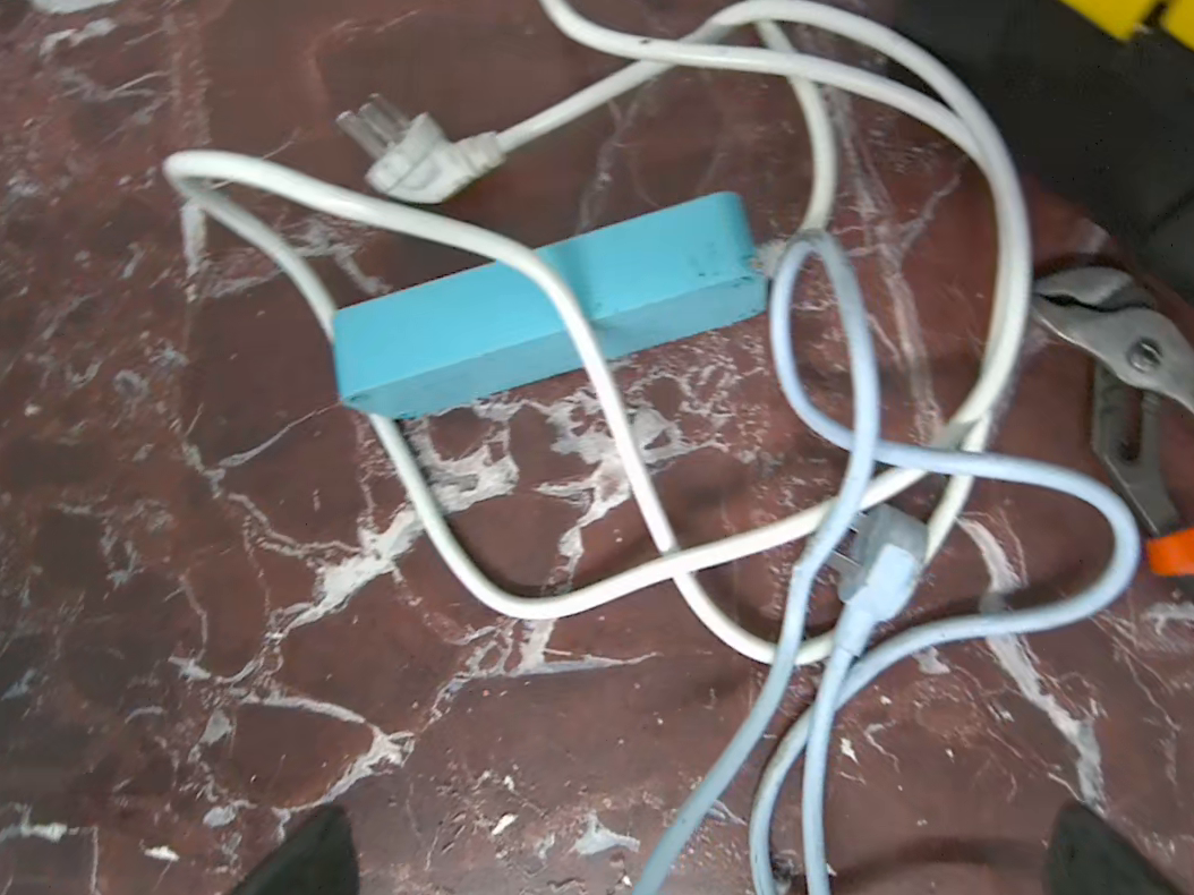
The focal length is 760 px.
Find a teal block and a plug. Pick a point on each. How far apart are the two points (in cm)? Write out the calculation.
Teal block: pixel (460, 337), depth ≈ 27.1 cm
Plug: pixel (423, 167), depth ≈ 31.2 cm
Difference in the image plane ≈ 7.4 cm
Depth difference = 31.2 − 27.1 = 4.1 cm
Distance = √(difference in the image plane² + depth difference²) = √(7.4² + 4.1²) = 8.5 cm
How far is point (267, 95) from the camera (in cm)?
35.0
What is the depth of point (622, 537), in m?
0.306
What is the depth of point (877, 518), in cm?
26.9
